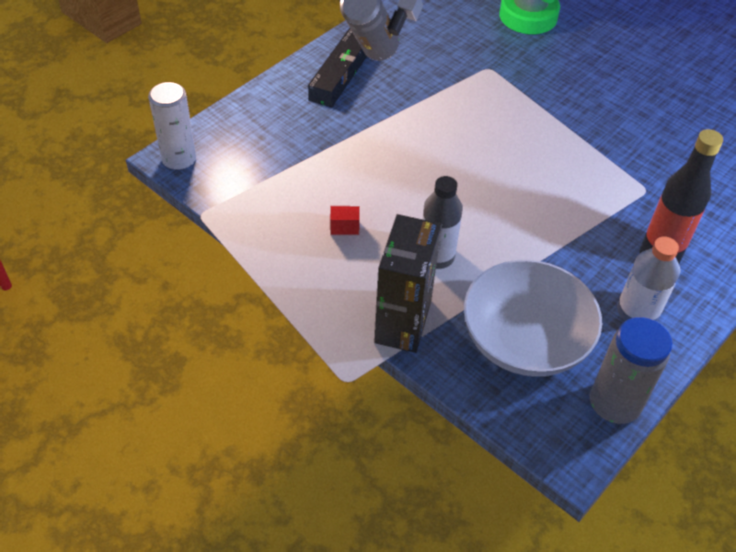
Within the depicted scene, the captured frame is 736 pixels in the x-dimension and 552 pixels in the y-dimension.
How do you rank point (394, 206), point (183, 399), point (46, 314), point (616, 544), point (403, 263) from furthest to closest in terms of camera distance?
point (46, 314) > point (183, 399) > point (616, 544) > point (394, 206) > point (403, 263)

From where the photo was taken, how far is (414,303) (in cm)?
112.2

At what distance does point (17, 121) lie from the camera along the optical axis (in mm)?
2759

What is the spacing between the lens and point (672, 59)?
1.609m

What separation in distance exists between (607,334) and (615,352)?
0.177m

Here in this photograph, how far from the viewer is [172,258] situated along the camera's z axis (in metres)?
2.441

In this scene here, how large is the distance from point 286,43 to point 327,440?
4.877ft

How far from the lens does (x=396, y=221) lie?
1.134 meters

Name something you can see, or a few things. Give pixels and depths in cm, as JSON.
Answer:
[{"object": "box", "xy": [406, 282], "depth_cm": 109.5}]

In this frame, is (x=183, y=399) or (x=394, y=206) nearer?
(x=394, y=206)

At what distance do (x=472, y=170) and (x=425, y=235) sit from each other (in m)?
0.336

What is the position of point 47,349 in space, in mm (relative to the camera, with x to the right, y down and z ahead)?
(-796, 182, 2251)

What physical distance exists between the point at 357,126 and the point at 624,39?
0.541 metres

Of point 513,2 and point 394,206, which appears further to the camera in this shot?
point 513,2

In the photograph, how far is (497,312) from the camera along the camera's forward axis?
124.4cm

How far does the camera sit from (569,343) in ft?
3.967

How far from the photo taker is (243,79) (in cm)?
290.9

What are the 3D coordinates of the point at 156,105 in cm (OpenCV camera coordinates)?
(-30.3, -24.5, 130.4)
